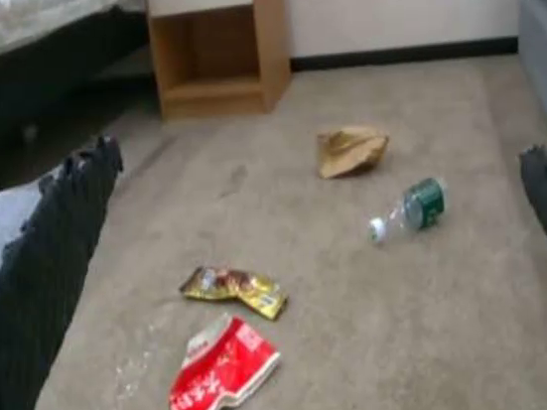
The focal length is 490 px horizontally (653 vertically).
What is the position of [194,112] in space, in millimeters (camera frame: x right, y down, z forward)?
(-277, -244, 1673)

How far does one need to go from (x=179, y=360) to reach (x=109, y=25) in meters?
1.100

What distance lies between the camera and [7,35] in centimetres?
110.9

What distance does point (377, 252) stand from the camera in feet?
2.964

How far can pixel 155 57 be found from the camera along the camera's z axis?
163.4cm

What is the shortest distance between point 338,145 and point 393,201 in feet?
0.667

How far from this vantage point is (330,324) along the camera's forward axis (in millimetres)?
775

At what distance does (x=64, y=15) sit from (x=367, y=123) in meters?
0.875

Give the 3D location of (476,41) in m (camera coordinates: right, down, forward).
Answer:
(0.728, -0.443, 1.693)

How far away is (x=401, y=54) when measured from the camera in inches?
70.14

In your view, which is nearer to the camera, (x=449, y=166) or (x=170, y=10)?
(x=449, y=166)

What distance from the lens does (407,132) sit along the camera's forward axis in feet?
4.270

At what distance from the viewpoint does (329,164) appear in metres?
1.169

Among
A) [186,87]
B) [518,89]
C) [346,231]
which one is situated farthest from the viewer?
[186,87]

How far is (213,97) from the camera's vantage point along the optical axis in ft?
5.359

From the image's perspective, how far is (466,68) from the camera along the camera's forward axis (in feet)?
5.350

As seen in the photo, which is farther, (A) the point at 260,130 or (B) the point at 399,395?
(A) the point at 260,130

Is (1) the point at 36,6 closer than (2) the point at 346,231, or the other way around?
(2) the point at 346,231

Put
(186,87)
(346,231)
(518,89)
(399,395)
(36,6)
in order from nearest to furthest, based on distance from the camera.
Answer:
(399,395) < (346,231) < (36,6) < (518,89) < (186,87)

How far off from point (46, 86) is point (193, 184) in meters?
0.453

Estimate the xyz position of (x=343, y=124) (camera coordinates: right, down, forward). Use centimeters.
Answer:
(20.7, -17.9, 140.8)

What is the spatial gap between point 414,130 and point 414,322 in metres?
0.648

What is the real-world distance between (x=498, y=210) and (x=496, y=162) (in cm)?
17.9
